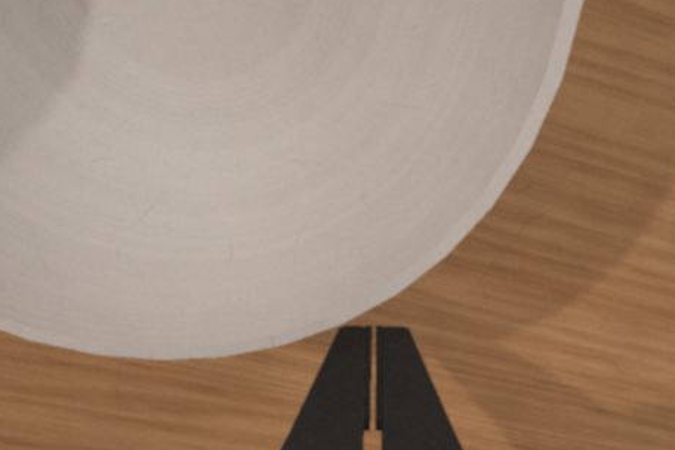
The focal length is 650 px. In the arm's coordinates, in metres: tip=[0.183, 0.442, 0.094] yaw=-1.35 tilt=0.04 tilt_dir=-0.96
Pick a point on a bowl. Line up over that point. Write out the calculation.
Bowl: pixel (199, 77)
Spot straight below the gripper: (371, 278)
Gap right in the picture ≈ -0.044 m
Gap up in the picture ≈ 0.060 m
Picture right, in the arm's axes = (cos(yaw), sin(yaw)) = (cos(-1.35), sin(-1.35)) = (0.219, -0.976)
Picture up, in the arm's axes = (-sin(yaw), cos(yaw)) = (0.976, 0.219)
Move = gap right × picture right + gap up × picture up = -0.044 × (0.219, -0.976) + 0.060 × (0.976, 0.219) = (0.049, 0.056) m
Goal = tip + move = (0.183, 0.442) + (0.049, 0.056) = (0.232, 0.498) m
Length of the move = √(0.049² + 0.056²) = 0.074 m
Lined up to begin with (within 0.02 m)? 0.074 ≥ 0.02, so no
